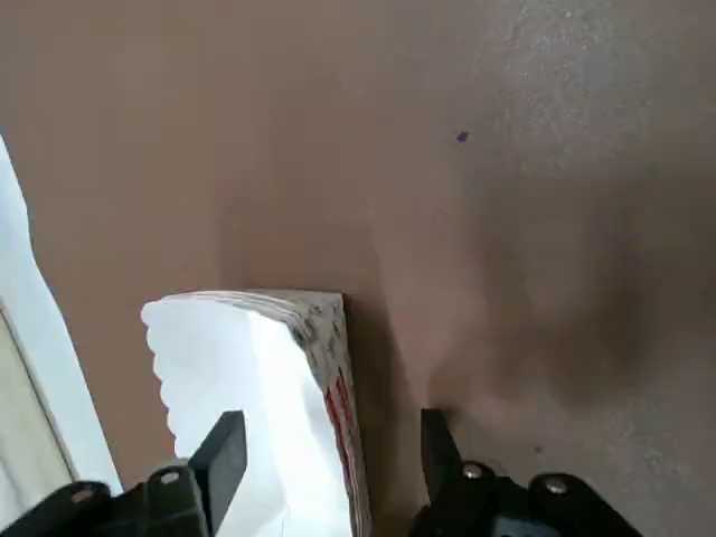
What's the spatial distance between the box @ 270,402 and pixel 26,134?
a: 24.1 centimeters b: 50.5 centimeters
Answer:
a
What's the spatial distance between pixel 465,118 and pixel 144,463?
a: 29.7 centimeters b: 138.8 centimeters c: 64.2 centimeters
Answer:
a
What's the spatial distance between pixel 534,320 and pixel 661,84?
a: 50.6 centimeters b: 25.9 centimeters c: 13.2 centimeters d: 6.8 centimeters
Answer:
d
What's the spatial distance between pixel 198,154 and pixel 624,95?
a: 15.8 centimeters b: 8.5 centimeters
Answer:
a
